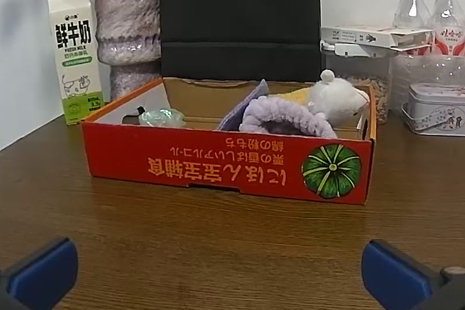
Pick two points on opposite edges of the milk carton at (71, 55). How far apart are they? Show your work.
Actual size ≈ 7.2 cm
Endpoints: (54, 58), (96, 51)
Size in the image = √((96 - 54)² + (58 - 51)²) = 43 px
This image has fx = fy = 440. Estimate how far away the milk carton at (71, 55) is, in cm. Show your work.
Distance = focal length × actual size / size in the image = 440 × 7.2 / 43 = 73.7 cm
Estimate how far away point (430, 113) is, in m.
0.598
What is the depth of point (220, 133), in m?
0.446
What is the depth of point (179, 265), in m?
0.354
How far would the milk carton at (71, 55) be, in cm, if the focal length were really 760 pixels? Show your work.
Distance = focal length × actual size / size in the image = 760 × 7.2 / 43 = 127.3 cm
